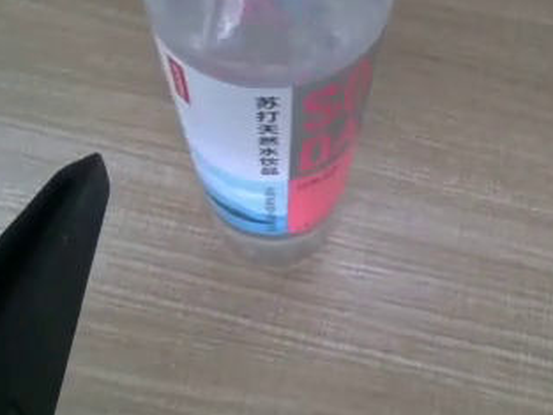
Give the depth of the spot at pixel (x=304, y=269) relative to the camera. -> Around 264 millimeters
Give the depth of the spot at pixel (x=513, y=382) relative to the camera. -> Around 249 millimeters
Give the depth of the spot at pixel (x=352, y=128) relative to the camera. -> Around 154 millimeters
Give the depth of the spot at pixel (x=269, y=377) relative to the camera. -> Around 248 millimeters
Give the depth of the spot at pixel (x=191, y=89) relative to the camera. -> Around 130 millimeters
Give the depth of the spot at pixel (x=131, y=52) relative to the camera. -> Around 302 millimeters
